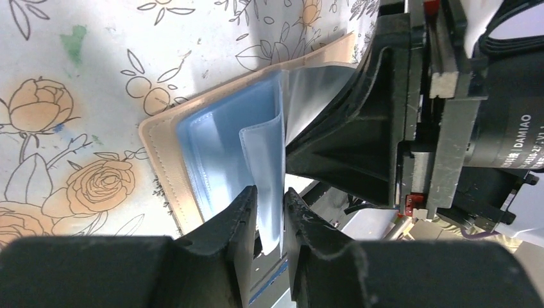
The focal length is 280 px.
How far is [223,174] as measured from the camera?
0.165 metres

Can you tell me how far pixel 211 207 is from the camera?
17.3 centimetres

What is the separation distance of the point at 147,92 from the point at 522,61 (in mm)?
145

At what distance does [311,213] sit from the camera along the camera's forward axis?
0.337 feet

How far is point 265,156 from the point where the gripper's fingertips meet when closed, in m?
0.020

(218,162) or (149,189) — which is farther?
(218,162)

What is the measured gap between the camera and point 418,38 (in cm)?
9.1

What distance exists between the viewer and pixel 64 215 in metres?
0.110

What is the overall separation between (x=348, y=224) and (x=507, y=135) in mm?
331

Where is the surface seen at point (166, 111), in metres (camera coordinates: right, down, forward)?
(-0.048, -0.020, 0.123)

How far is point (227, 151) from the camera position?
6.25 inches

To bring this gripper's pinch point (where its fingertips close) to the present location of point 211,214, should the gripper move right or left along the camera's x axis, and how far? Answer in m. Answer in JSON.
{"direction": "left", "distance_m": 0.037}

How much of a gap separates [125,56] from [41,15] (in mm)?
25

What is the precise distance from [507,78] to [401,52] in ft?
0.146

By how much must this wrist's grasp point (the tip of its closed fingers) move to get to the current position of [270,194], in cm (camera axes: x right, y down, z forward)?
(0.1, 0.2, 0.3)

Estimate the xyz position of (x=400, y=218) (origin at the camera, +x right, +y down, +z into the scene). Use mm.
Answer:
(338, 163, 729)

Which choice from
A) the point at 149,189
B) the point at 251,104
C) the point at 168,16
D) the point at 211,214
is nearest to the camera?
the point at 168,16

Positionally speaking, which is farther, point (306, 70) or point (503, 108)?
point (306, 70)

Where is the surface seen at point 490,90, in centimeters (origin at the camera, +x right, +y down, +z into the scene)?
(8.3, -2.5, 10.4)

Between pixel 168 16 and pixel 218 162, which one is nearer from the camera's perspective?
pixel 168 16

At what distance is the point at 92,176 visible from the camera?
112 mm

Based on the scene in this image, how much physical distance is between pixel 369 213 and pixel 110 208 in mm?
443

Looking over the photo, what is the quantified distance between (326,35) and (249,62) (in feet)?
0.223

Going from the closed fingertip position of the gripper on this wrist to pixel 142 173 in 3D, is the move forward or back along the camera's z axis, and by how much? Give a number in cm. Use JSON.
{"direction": "back", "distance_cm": 2.2}

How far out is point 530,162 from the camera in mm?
111

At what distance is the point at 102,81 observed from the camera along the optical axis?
99mm

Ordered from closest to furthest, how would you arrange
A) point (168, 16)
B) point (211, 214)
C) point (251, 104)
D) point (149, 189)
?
point (168, 16)
point (149, 189)
point (251, 104)
point (211, 214)
